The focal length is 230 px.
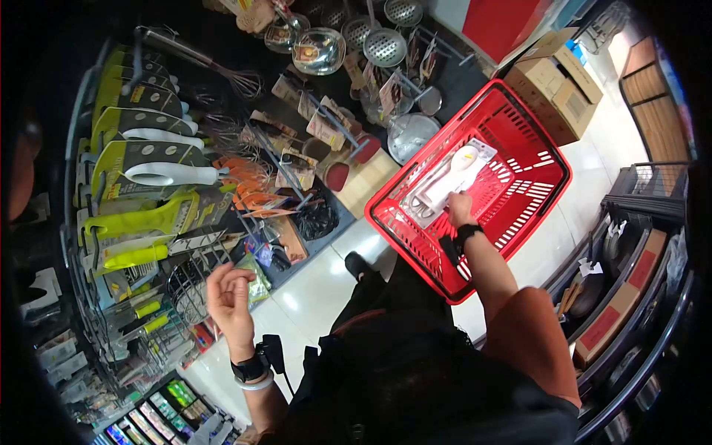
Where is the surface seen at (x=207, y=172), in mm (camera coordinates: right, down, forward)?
(-159, -49, 204)

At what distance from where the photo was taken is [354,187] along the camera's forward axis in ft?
3.26

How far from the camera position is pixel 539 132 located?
15.26 inches

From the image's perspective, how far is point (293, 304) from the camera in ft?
12.63

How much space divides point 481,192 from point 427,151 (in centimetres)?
33.4

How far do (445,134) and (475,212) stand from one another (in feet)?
1.10

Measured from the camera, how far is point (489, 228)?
22.57 inches

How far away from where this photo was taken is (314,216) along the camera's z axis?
40.59 inches

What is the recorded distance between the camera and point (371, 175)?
38.42 inches

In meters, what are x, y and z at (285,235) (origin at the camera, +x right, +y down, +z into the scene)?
(-0.355, 0.090, 1.122)

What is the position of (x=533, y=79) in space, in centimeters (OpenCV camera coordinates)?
(36.7, -28.6, 29.5)

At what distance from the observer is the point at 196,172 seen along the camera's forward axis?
18.6 centimetres

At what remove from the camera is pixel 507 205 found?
56.2cm

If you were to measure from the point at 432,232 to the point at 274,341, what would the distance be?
22.00 inches

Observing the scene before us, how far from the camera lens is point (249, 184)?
1.560 feet

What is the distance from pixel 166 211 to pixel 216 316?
0.15 metres
